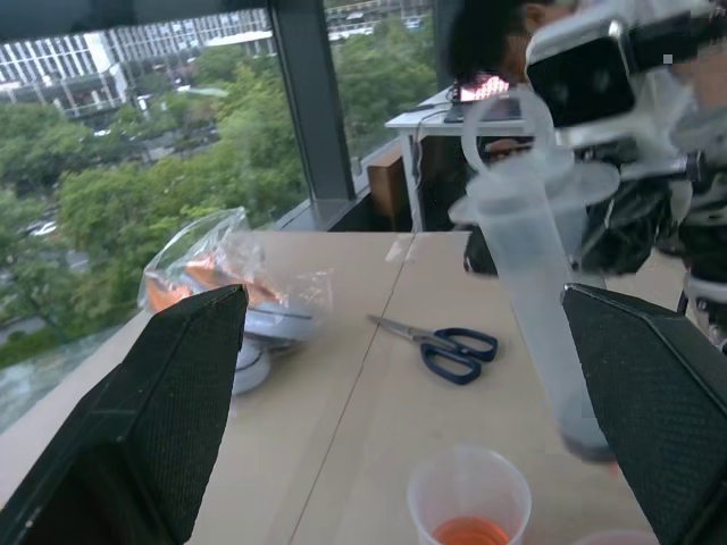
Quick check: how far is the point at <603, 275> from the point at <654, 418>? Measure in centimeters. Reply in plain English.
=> A straight line from the point at <603, 275> to the point at <654, 418> would be 12.8 cm long.
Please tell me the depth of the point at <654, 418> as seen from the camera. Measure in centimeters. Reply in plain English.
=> From the viewpoint of this photo, the point at <654, 418> is 6.9 cm away.
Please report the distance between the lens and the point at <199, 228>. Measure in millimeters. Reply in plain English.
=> The distance between the lens and the point at <199, 228> is 648 mm.
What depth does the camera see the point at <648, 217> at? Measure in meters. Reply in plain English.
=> The z-distance from the camera to the point at <648, 217> is 0.189 m.
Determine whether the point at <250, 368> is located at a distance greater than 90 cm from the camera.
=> No.
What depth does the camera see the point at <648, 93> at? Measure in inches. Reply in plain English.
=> The distance from the camera to the point at <648, 93> is 7.7 in.
